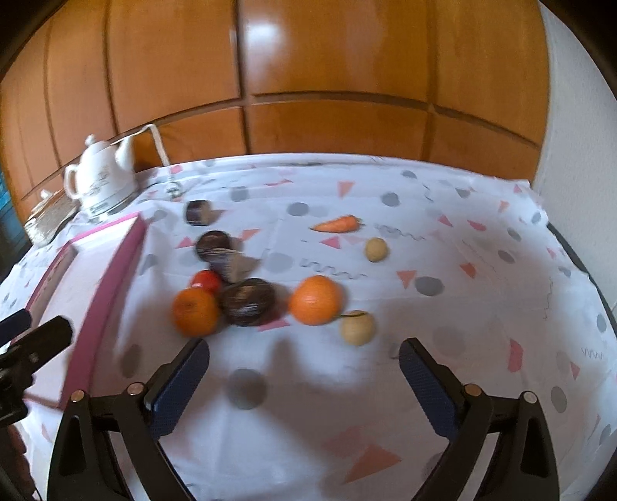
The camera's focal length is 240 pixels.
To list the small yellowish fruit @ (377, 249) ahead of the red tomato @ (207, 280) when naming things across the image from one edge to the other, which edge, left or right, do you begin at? right
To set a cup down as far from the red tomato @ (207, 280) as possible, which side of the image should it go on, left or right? right
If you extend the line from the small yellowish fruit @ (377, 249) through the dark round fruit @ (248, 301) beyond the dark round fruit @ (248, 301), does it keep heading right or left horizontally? left
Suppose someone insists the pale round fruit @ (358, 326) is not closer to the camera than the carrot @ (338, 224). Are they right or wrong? wrong
